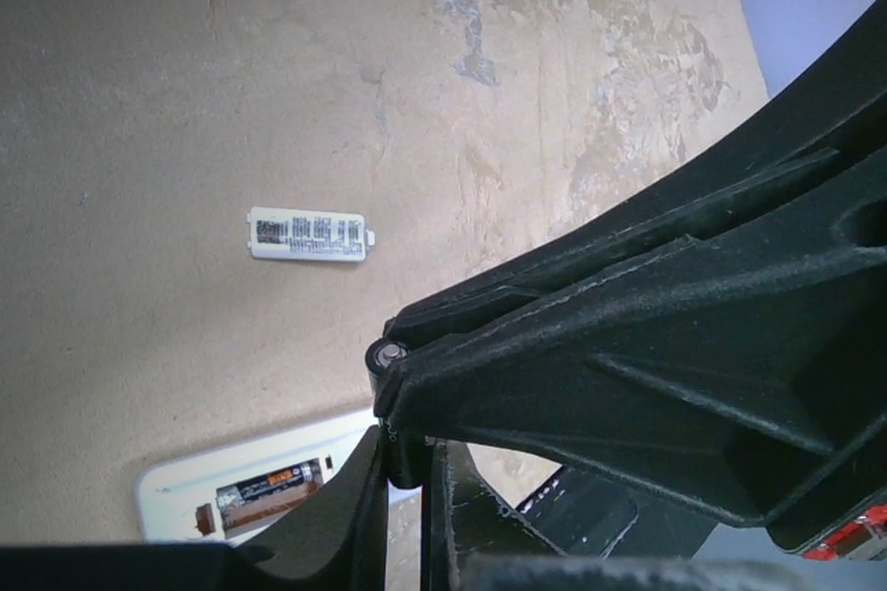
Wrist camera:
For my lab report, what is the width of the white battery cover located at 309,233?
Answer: 24 millimetres.
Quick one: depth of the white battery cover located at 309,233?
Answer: 286 millimetres.
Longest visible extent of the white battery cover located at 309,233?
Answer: 59 millimetres.
